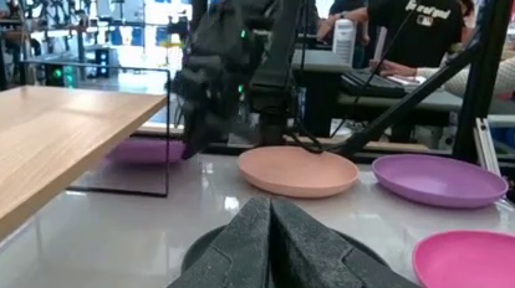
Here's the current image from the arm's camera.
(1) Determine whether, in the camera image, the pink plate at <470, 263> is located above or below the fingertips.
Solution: below
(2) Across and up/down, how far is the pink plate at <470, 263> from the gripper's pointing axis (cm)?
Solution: right: 24.4, then down: 20.4
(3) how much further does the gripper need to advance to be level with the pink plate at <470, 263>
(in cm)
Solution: 26.5
